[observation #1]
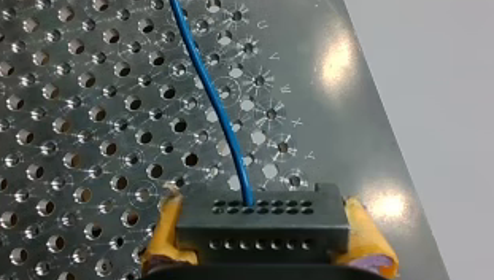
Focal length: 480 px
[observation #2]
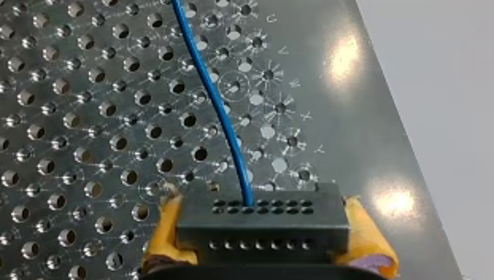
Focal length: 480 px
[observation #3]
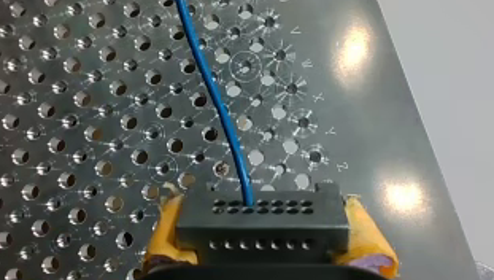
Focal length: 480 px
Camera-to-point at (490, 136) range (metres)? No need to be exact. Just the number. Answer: 0.27
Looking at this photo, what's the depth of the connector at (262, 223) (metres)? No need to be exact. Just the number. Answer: 0.12
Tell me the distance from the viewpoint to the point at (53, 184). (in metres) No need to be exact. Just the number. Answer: 0.26
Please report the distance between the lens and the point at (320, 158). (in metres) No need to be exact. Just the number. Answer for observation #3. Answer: 0.26
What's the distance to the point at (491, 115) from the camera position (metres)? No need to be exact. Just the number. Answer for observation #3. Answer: 0.27
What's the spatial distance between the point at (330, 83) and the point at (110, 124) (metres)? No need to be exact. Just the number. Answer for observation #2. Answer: 0.12
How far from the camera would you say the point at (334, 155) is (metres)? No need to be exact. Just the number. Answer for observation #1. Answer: 0.26
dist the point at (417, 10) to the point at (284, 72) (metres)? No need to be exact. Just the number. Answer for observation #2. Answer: 0.09
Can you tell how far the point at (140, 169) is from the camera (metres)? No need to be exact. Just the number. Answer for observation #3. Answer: 0.26
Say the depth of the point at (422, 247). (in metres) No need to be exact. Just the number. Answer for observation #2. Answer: 0.26
